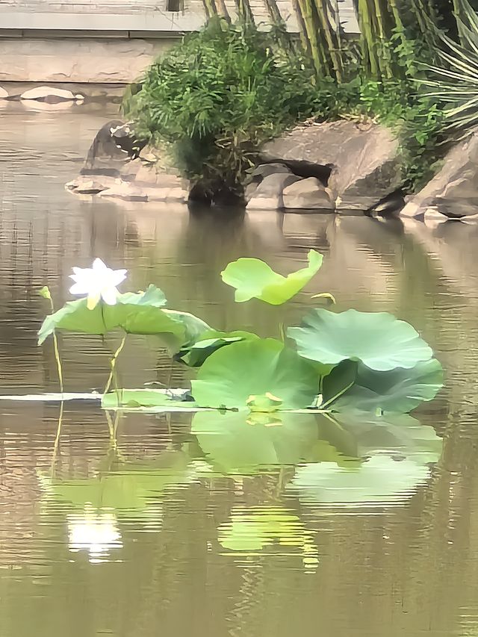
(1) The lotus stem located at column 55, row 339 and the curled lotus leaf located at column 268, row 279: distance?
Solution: ~72 cm
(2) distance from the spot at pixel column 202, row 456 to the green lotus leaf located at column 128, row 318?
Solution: ~71 cm
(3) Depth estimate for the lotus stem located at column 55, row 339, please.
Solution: ~458 cm
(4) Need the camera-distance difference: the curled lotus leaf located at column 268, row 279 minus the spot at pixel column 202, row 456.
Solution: ~65 cm
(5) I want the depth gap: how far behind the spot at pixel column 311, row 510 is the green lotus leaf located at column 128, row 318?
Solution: ~90 cm
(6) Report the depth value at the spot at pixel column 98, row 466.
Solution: ~375 cm
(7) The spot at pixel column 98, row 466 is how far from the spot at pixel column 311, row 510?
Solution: ~62 cm
